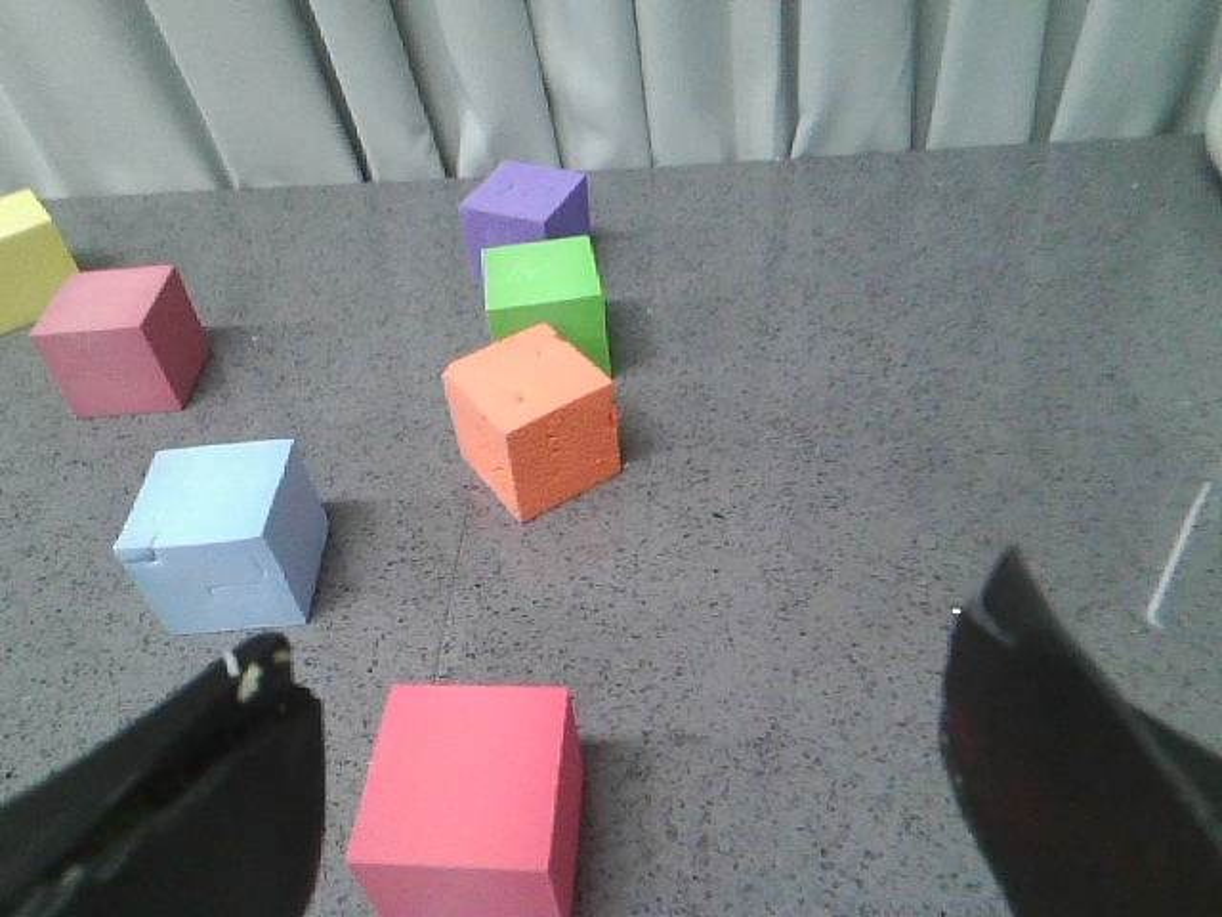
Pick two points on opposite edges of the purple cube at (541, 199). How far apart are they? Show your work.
Actual span ≈ 8.0 cm
Endpoints: (467, 232), (586, 180)
Apparent span = √((586 − 467)² + (232 − 180)²) = 130 px
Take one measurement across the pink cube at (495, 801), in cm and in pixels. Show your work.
Actual span ≈ 7.2 cm
Endpoints: (361, 801), (579, 801)
Apparent span = 579 − 361 = 218 px
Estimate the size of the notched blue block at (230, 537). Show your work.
Actual span ≈ 9.3 cm
Endpoints: (115, 547), (326, 529)
Apparent span = √((326 − 115)² + (547 − 529)²) = 212 px
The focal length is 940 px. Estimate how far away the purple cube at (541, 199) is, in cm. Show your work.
Distance = focal length × actual span / apparent span = 940 × 8.0 / 130 = 57.8 cm
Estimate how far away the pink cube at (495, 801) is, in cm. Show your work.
Distance = focal length × actual span / apparent span = 940 × 7.2 / 218 = 31.0 cm
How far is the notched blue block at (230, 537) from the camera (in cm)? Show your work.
Distance = focal length × actual span / apparent span = 940 × 9.3 / 212 = 41.2 cm
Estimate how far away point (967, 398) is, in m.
0.499
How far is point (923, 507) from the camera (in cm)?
44.5
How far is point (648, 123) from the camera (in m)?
0.702
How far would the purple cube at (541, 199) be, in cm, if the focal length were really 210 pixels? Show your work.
Distance = focal length × actual span / apparent span = 210 × 8.0 / 130 = 12.9 cm
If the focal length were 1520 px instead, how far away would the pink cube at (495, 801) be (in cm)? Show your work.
Distance = focal length × actual span / apparent span = 1520 × 7.2 / 218 = 50.2 cm
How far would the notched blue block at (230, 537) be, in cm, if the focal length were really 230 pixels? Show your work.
Distance = focal length × actual span / apparent span = 230 × 9.3 / 212 = 10.1 cm
